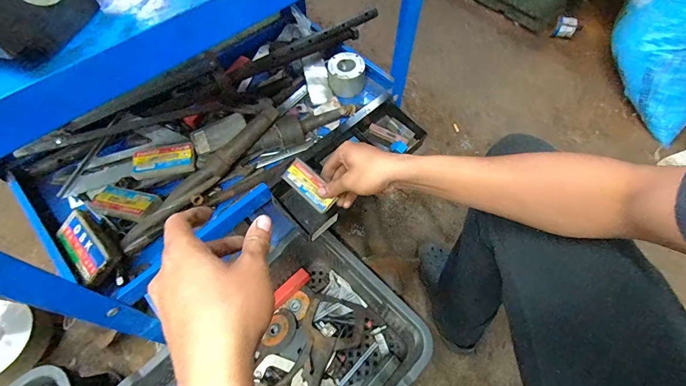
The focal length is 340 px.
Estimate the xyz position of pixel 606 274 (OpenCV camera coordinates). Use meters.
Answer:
(0.308, 0.096, 0.396)

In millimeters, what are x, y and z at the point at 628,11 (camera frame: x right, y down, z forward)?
(967, -615, 1141)

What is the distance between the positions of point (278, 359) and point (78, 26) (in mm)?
678

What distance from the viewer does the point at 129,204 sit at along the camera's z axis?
22.20 inches

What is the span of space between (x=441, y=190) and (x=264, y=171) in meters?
0.33

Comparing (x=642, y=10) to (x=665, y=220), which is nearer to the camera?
(x=665, y=220)

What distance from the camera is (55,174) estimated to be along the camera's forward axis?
0.60 meters

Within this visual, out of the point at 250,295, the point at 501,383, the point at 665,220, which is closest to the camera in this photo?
the point at 250,295

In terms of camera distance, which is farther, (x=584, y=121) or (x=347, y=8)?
(x=347, y=8)

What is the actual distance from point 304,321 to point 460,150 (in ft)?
2.31

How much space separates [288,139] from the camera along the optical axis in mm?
617

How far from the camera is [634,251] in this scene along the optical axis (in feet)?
1.32

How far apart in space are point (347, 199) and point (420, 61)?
3.248ft

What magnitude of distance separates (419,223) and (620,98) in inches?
33.86

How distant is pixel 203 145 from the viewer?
23.85 inches

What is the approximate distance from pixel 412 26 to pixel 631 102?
101.4 cm

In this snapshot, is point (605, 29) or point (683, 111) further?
point (605, 29)

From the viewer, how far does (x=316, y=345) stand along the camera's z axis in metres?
0.74

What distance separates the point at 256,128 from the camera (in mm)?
585

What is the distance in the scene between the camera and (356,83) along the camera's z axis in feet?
2.33

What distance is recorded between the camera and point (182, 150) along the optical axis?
23.10 inches

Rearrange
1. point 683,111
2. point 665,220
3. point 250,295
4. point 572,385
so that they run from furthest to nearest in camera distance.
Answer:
point 683,111
point 572,385
point 665,220
point 250,295

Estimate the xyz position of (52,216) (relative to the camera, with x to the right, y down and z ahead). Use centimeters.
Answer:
(-48.5, 3.9, 58.2)
